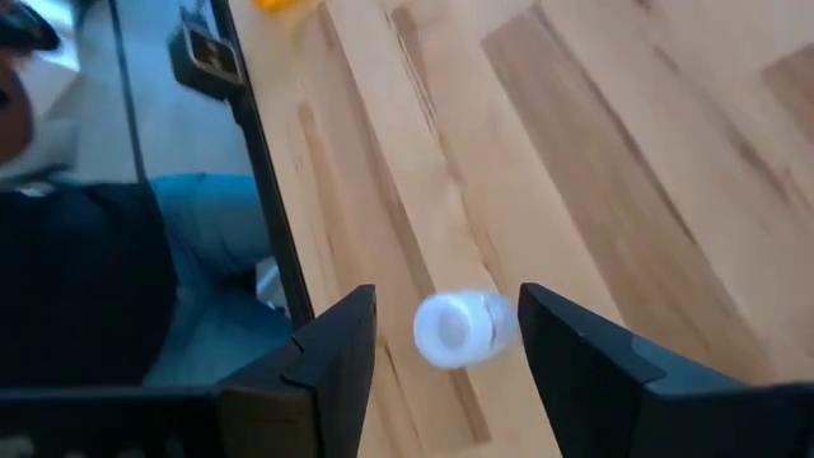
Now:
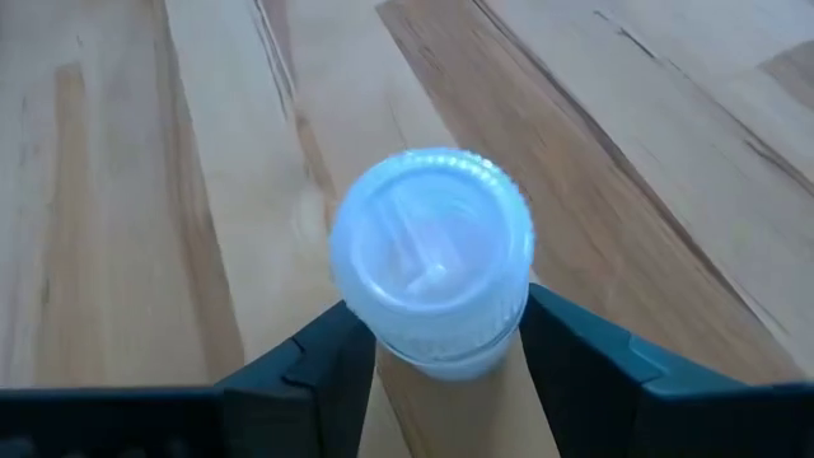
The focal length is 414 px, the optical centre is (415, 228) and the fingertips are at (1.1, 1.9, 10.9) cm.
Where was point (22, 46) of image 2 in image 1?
[273, 91]
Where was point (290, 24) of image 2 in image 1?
[425, 63]
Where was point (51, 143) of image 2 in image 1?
[307, 157]
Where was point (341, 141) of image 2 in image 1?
[466, 149]
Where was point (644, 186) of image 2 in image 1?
[653, 176]
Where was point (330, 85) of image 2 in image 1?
[455, 108]
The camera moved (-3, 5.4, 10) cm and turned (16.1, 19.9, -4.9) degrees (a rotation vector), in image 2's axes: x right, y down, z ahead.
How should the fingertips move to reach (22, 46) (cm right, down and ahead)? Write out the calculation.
In image 1: (273, 91)
Lens distortion: small
Corrected for the turn = (273, 91) rotated by (-16.1, -19.9, 4.9) degrees = (108, 179)
Parallax in y = 179 − 46 = 133 px
Pixels from centre = 179 − 228 = -49 px
Depth = (focal length × move down − pixels from centre × move ahead) ÷ parallax = (414 × 5.4 − (-49) × 10) ÷ 133 = (2235.6 − (-490)) ÷ 133 = 2725.6 ÷ 133 = 20.5 cm
Right of the camera ≈ -19.7 cm
Down from the camera ≈ -9.1 cm
Offset = (right, down, depth) − fingertips = (-19.7, -9.1, 20.5) − (1.1, 1.9, 10.9) = (-20.8, -11.0, 9.6) cm
Between the fingers? no
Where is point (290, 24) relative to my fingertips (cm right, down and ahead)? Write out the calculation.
In image 1: (425, 63)
Lens distortion: small
Corrected for the turn = (425, 63) rotated by (-16.1, -19.9, 4.9) degrees = (289, 179)
Parallax in y = 179 − 24 = 155 px
Pixels from centre = 179 − 228 = -49 px
Depth = (focal length × move down − pixels from centre × move ahead) ÷ parallax = (414 × 5.4 − (-49) × 10) ÷ 155 = (2235.6 − (-490)) ÷ 155 = 2725.6 ÷ 155 = 17.6 cm
Right of the camera ≈ -5.4 cm
Down from the camera ≈ -8.8 cm
Offset = (right, down, depth) − fingertips = (-5.4, -8.8, 17.6) − (1.1, 1.9, 10.9) = (-6.5, -10.7, 6.7) cm
Between the fingers? no
